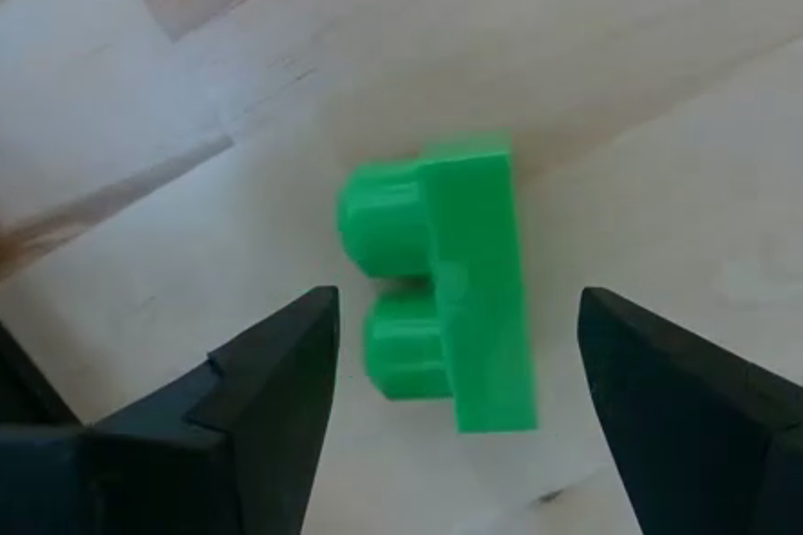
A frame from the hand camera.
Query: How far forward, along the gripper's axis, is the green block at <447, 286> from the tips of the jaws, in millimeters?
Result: around 16 mm
